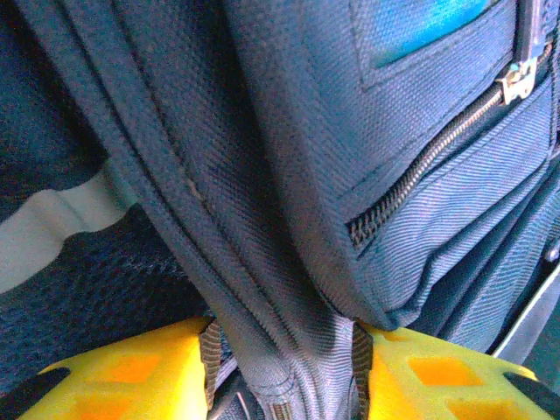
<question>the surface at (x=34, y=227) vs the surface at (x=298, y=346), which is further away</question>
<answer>The surface at (x=298, y=346).</answer>
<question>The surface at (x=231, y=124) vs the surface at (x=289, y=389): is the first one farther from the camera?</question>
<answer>Nope.</answer>
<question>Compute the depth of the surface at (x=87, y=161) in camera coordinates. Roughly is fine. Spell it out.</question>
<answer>Seven centimetres.</answer>
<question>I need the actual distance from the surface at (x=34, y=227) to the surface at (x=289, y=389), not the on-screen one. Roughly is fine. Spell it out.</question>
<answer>Seven centimetres.</answer>
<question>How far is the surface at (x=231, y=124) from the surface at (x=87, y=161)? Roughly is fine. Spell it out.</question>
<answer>Three centimetres.</answer>
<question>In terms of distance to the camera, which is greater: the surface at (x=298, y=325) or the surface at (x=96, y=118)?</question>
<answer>The surface at (x=298, y=325).</answer>
